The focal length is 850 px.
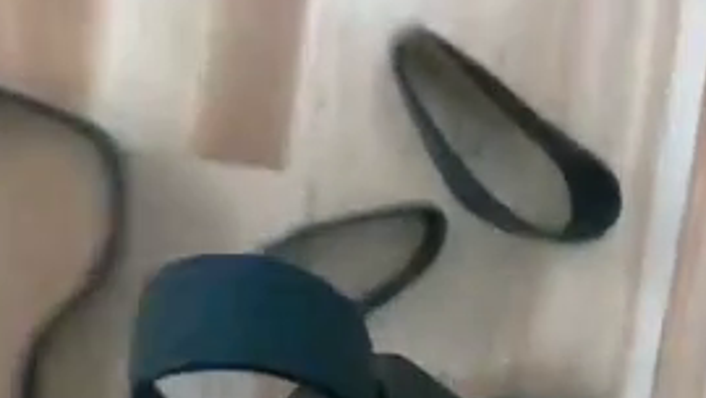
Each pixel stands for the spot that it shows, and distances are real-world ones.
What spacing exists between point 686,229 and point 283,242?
0.290 ft

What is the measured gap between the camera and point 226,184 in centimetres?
18.1

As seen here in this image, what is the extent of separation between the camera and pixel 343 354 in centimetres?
9.6

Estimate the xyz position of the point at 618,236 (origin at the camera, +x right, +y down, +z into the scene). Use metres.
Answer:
(0.058, 0.009, 0.190)

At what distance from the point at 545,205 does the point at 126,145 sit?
9.1 cm

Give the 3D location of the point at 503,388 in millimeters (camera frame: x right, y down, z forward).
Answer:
(33, 42, 189)

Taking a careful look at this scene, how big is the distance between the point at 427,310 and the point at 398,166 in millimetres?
32

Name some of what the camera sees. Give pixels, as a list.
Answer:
- black band (231, 339)

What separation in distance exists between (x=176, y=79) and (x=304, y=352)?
0.102 metres

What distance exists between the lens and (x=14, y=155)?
0.176 meters

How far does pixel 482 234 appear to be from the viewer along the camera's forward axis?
0.613ft

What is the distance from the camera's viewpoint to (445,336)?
18.7 centimetres

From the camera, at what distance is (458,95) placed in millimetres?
184

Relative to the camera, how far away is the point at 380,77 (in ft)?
0.602

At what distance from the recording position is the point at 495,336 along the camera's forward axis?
7.40 inches
